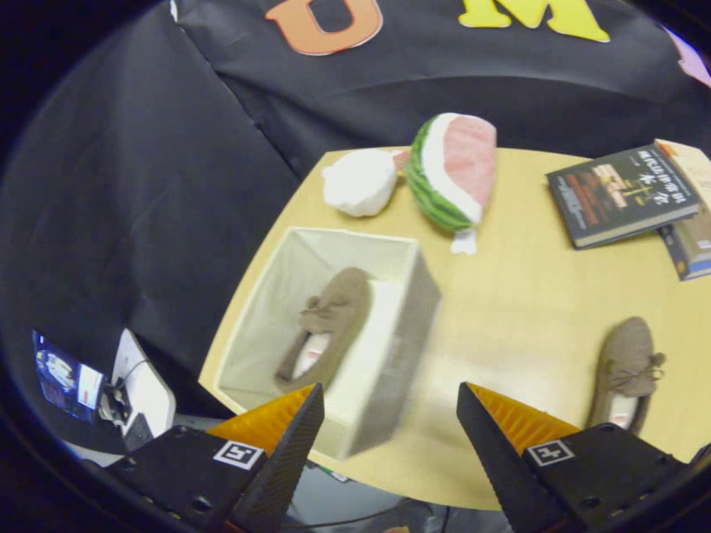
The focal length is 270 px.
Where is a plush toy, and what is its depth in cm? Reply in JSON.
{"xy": [452, 159], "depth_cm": 39.4}
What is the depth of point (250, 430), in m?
0.081
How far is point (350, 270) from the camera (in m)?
0.420
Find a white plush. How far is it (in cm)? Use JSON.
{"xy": [361, 176], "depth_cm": 47.0}
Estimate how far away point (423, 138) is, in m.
0.421
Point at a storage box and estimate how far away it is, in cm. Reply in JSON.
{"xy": [361, 373], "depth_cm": 37.1}
